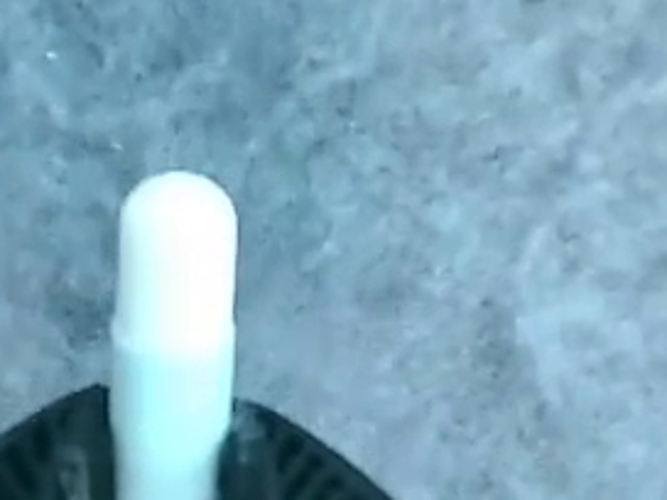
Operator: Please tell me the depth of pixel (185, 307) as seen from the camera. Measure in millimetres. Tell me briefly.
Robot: In this image, the depth of pixel (185, 307) is roughly 114 millimetres.
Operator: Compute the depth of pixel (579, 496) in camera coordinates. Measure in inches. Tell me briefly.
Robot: The depth of pixel (579, 496) is 7.2 inches.
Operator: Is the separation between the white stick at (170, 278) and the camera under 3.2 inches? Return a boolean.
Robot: false
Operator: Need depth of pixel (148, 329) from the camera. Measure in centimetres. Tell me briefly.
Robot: The camera sees pixel (148, 329) at a depth of 11.4 centimetres.
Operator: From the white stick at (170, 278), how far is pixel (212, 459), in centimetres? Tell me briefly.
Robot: The distance of the white stick at (170, 278) from pixel (212, 459) is about 2.2 centimetres.
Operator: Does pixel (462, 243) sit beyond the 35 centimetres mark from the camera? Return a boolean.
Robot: false
